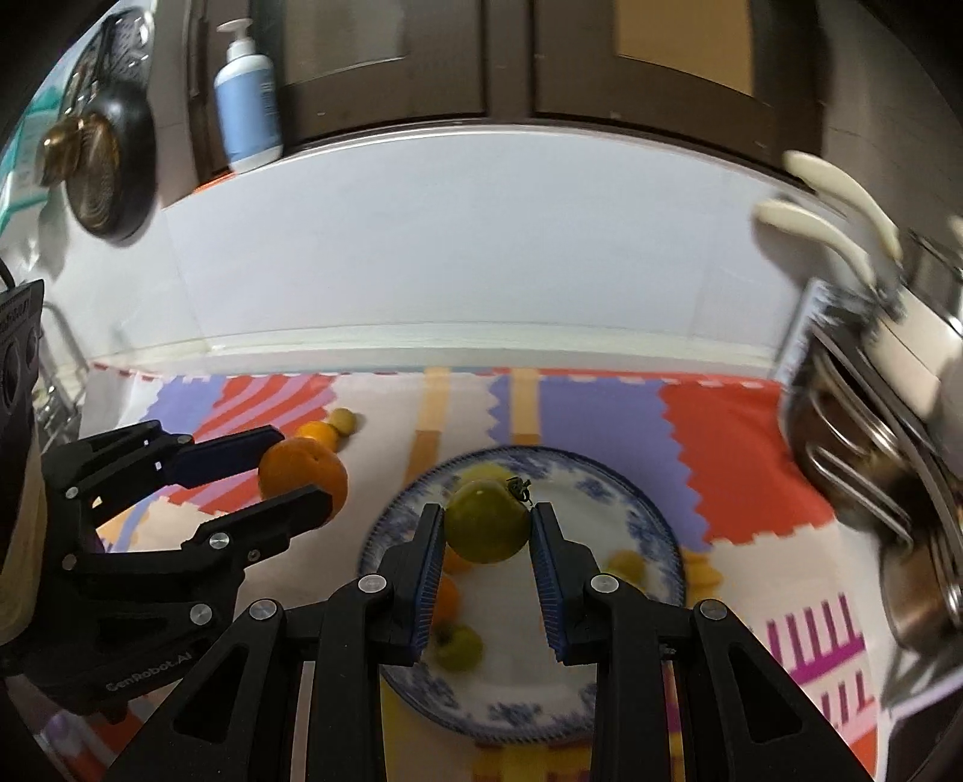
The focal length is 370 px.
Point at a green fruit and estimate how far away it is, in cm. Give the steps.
Position in the image: (486, 527)
Endpoints: (445, 520), (529, 520)
Span in pixels = 529 - 445 = 84 px
True span: about 2.7 cm
Depth = focal length * true span / span in pixels = 370 * 2.7 / 84 = 11.9 cm
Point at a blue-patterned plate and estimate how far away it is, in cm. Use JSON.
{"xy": [650, 530], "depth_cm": 23.9}
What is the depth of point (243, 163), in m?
0.24
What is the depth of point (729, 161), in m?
0.24
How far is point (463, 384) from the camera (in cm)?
36.8
